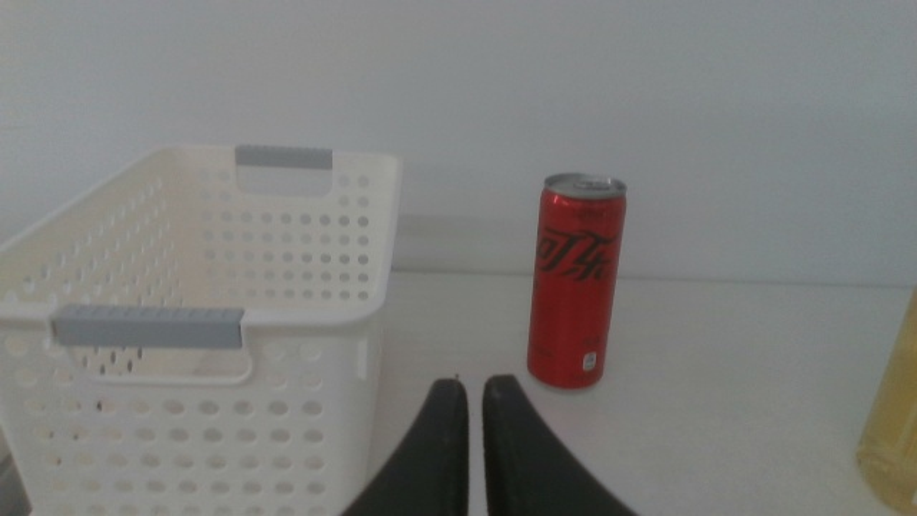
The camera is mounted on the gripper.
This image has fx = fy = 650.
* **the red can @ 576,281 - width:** 5 cm
